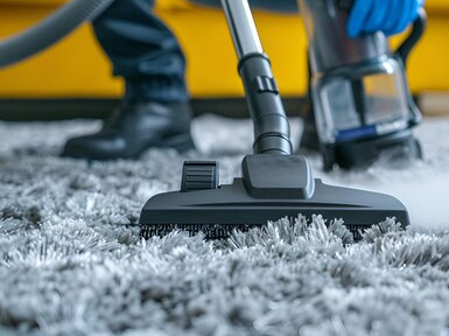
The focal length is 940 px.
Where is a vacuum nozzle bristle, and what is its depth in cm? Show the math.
Pixel: (226, 229)
Edge pixels: (140, 229), (371, 226)
Size in pixels = √((371 - 140)² + (229 - 226)²) = 231 px
Physical size ≈ 25.0 cm
Distance from the camera = focal length · physical size / size in pixels = 940 · 25.0 / 231 = 101.7 cm
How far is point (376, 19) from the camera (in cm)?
135.5
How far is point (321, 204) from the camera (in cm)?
101.8
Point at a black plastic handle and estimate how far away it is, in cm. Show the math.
Pixel: (412, 36)
Edge pixels: (400, 60), (425, 11)
Size in pixels = √((425 - 400)² + (60 - 11)²) = 55 px
Physical size ≈ 8.5 cm
Distance from the camera = focal length · physical size / size in pixels = 940 · 8.5 / 55 = 145.3 cm
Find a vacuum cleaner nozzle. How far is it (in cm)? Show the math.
Pixel: (262, 200)
Edge pixels: (144, 207), (395, 200)
Size in pixels = √((395 - 144)² + (207 - 200)²) = 251 px
Physical size ≈ 27.4 cm
Distance from the camera = focal length · physical size / size in pixels = 940 · 27.4 / 251 = 102.6 cm
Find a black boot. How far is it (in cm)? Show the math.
Pixel: (135, 132)
Edge pixels: (62, 152), (191, 118)
Size in pixels = √((191 - 62)² + (152 - 118)²) = 133 px
Physical size ≈ 23.0 cm
Distance from the camera = focal length · physical size / size in pixels = 940 · 23.0 / 133 = 162.6 cm
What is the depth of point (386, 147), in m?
1.407
